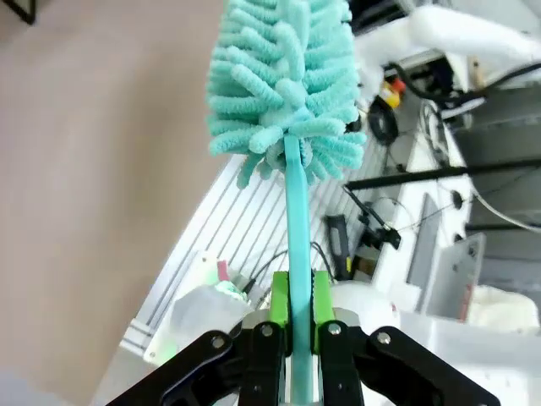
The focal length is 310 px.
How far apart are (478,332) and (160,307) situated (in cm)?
59.0

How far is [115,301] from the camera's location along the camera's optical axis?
35.3 cm

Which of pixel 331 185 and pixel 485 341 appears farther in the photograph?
pixel 331 185

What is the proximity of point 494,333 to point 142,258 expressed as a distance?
58.2cm

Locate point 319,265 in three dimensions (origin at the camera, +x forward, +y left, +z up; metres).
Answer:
(0.770, -0.124, -0.149)

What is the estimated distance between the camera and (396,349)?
0.085 metres

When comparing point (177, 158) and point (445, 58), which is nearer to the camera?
point (177, 158)

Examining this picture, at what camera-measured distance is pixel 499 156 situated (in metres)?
2.562

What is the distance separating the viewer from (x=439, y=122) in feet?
3.582

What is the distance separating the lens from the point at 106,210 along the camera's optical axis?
354 mm

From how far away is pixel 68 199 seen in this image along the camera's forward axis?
32.3 centimetres

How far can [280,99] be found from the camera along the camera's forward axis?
11.1 cm

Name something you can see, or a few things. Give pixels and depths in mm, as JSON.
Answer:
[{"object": "teal fluffy duster", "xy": [283, 85], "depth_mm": 108}]

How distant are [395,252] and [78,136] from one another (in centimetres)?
79.5

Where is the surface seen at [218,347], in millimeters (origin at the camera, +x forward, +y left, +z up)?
(94, 18, -46)

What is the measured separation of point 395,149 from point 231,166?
0.653 metres

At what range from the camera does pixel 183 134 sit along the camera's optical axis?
425 millimetres
